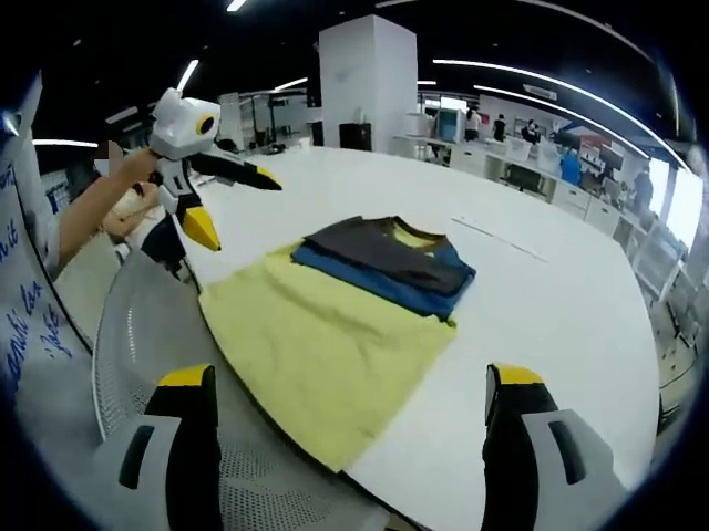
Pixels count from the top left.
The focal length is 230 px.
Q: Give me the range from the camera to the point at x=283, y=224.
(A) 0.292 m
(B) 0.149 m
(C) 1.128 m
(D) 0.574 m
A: (D) 0.574 m
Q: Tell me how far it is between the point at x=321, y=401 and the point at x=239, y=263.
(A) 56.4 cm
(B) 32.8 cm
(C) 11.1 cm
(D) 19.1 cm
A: (B) 32.8 cm
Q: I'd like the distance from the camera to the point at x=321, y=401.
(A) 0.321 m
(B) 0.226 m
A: (B) 0.226 m
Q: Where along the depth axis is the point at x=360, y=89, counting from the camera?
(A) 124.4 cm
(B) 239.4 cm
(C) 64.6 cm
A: (B) 239.4 cm
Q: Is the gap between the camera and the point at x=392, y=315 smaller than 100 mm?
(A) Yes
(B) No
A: (B) No
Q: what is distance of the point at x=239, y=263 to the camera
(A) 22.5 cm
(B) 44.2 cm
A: (B) 44.2 cm
